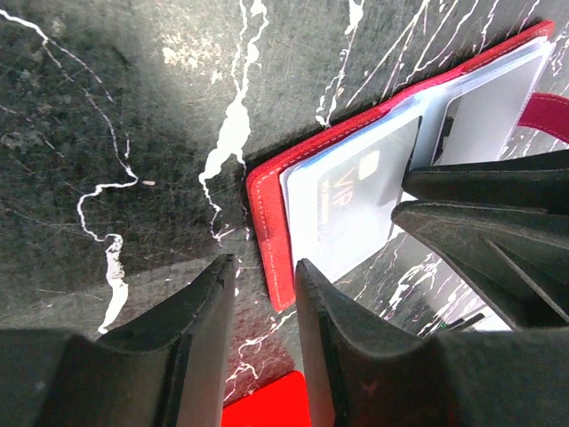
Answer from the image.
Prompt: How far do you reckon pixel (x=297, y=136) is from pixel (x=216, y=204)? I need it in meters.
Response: My estimate is 0.037 m.

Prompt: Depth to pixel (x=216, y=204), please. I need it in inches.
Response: Approximately 5.3 in.

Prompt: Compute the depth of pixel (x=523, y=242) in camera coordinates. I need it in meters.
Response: Maybe 0.155 m.

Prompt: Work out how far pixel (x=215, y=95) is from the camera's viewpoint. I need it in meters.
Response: Its depth is about 0.107 m.

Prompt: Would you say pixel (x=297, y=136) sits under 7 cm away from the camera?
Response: no

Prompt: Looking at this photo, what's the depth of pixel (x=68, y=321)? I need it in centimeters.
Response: Maybe 13.2 cm.

